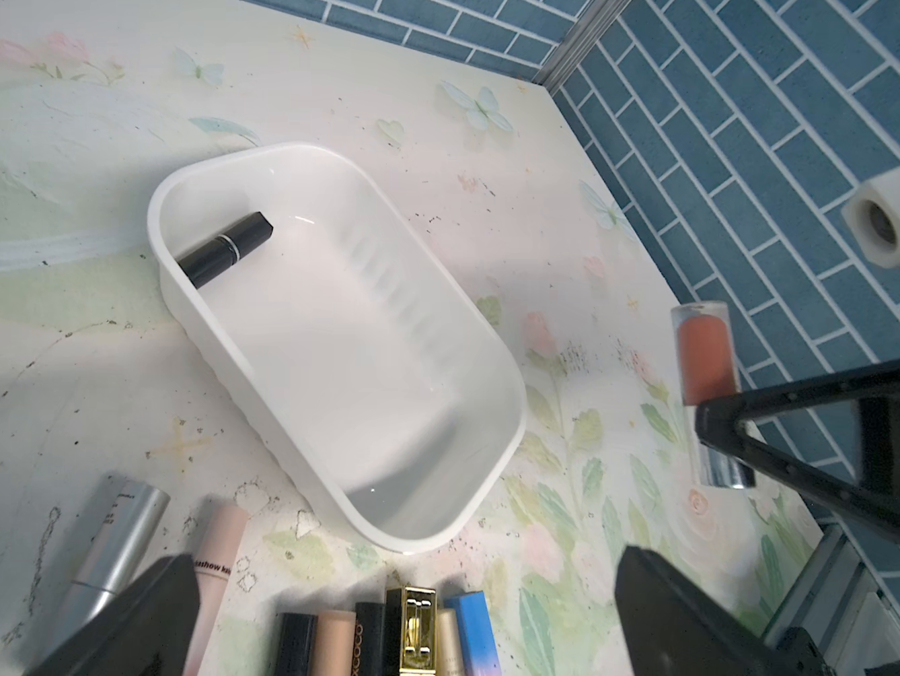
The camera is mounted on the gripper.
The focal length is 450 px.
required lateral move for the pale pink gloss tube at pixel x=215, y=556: left
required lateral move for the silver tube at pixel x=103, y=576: left
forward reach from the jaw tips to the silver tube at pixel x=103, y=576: 6.6 centimetres
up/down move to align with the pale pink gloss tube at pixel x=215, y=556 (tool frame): down by 11.9 centimetres
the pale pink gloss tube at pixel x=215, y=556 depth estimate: 22.5 centimetres
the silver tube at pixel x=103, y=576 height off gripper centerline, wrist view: down by 10.4 centimetres
